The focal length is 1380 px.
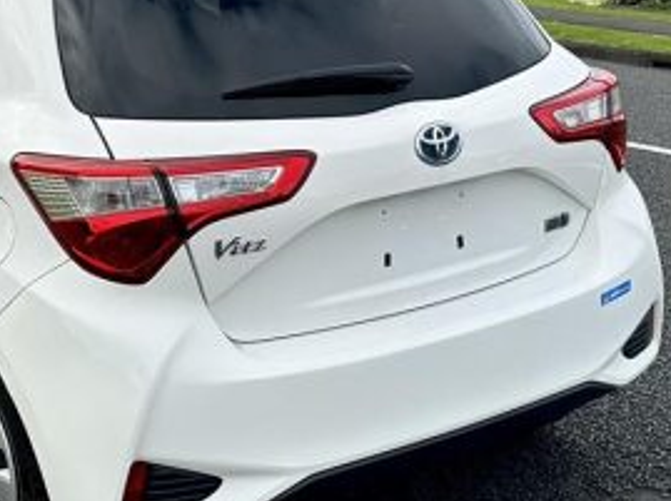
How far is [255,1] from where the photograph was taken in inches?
129

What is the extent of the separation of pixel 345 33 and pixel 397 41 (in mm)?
140

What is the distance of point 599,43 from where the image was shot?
49.2 ft

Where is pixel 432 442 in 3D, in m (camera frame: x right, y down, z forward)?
(0.22, 0.45, 3.28)

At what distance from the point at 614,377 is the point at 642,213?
19.1 inches

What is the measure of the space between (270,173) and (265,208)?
0.08 meters

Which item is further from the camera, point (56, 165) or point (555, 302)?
point (555, 302)

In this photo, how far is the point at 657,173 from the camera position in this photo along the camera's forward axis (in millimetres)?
8230

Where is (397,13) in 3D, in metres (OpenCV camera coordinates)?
(0.15, -0.59, 3.45)

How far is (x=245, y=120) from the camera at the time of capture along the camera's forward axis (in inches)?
119

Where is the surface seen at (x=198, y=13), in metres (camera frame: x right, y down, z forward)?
(-0.32, -0.55, 3.19)

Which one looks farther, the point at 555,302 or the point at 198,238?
the point at 555,302

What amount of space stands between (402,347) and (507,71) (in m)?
0.82

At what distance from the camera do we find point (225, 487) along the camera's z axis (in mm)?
3028

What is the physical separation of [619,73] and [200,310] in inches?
433

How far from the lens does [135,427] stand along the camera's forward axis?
2916 millimetres

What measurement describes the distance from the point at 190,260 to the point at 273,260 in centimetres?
19

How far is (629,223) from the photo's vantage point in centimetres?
384

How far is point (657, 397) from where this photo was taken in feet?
15.7

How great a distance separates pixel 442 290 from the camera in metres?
3.32
